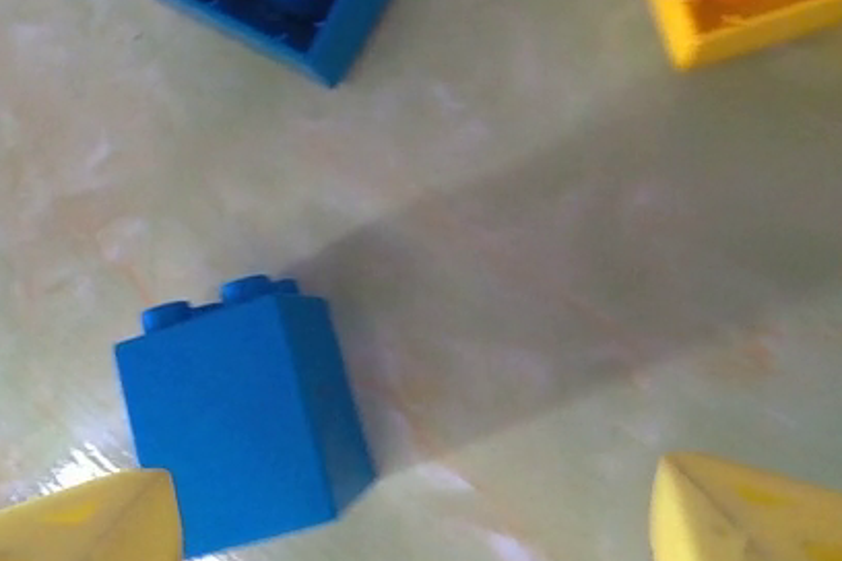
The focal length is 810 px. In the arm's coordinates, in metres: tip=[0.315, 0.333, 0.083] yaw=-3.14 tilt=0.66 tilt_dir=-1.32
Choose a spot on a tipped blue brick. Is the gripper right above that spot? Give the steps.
Tipped blue brick: at (236, 401)
Going straight down, the gripper lands at: (477, 436)
Error right in the image ≈ -0.037 m
Error up in the image ≈ 0.009 m
Image right, in the arm's axes = (cos(yaw), sin(yaw)) = (cos(-3.14), sin(-3.14)) = (-1.000, -0.002)
Image up, in the arm's axes = (-sin(yaw), cos(yaw)) = (0.002, -1.000)
Move = error right × image right + error up × image up = -0.037 × (-1.000, -0.002) + 0.009 × (0.002, -1.000) = (0.037, -0.009) m
Target = tip + move = (0.315, 0.333) + (0.037, -0.009) = (0.352, 0.324) m
Length of the move = √(0.037² + (-0.009)²) = 0.038 m
Lined up (within 0.02 m)? 0.038 ≥ 0.02, so no
